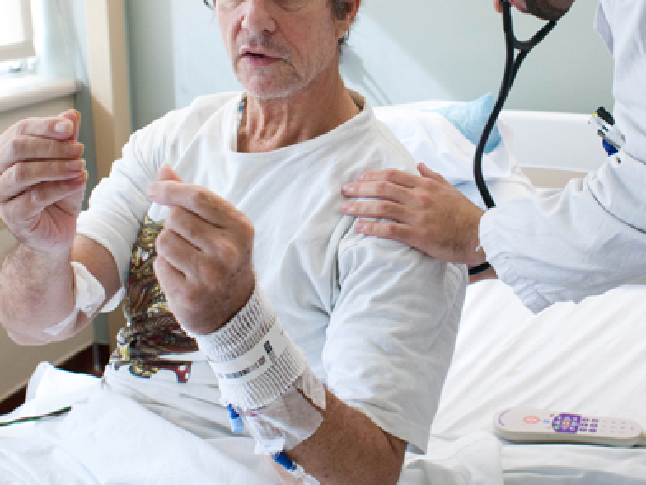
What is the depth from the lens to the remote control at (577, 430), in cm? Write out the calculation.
Opposite edges: (493, 424), (642, 430)
Real size across the line of sight ~ 25.1 cm
Size in pixels = sqrt((642 - 493)**2 + (430 - 424)**2) = 149 px
Focal length ~ 870 px
Distance from the camera = focal length * real size / size in pixels = 870 * 25.1 / 149 = 146.6 cm
